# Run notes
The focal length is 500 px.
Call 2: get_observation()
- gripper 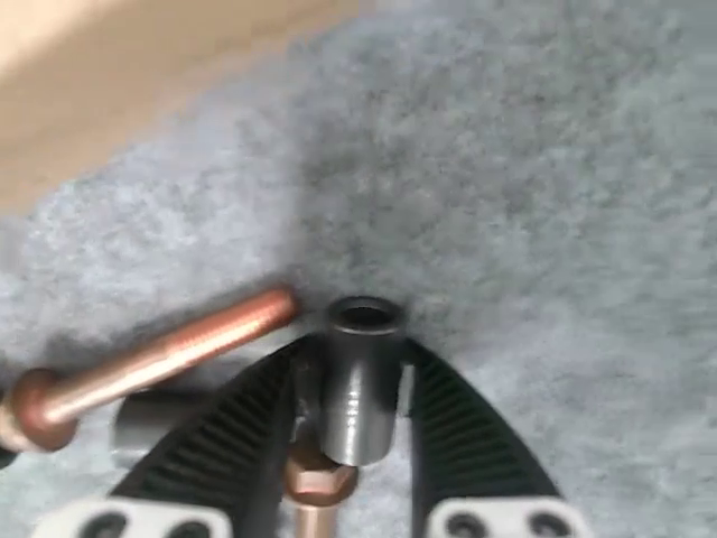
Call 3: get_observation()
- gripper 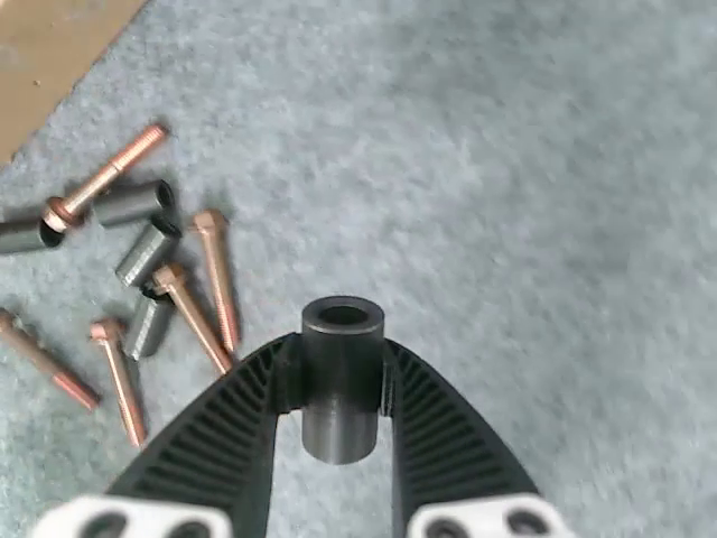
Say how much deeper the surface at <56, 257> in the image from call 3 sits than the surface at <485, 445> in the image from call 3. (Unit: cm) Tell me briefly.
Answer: Depth difference is 18.0 centimetres.
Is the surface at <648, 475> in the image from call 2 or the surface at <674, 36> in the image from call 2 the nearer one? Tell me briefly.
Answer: Should be the surface at <674, 36> in the image from call 2.
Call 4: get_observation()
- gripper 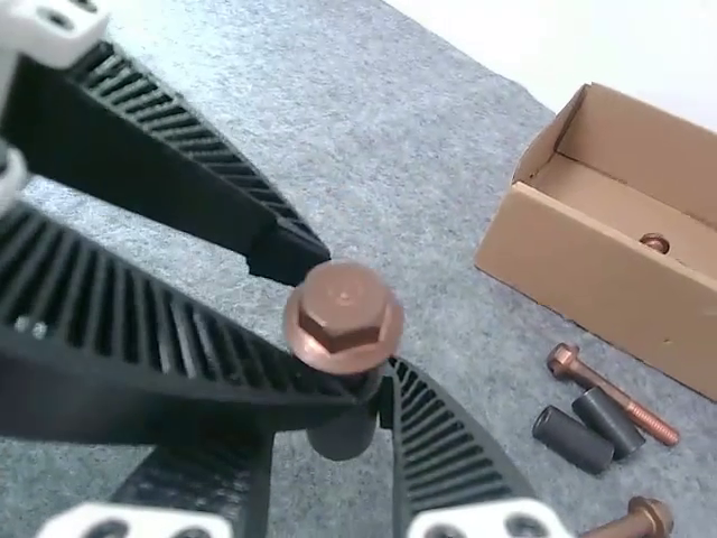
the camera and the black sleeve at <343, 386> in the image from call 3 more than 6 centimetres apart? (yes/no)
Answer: Yes.
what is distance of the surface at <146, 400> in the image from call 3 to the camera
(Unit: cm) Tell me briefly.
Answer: It's roughly 28.3 centimetres from the lens.
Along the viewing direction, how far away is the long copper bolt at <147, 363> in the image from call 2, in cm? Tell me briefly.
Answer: Maybe 10.6 centimetres.
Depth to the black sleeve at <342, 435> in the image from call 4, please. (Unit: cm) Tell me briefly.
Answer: 12.4 centimetres from the camera.
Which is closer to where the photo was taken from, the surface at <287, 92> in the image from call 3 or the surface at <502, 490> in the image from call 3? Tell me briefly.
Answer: the surface at <502, 490> in the image from call 3
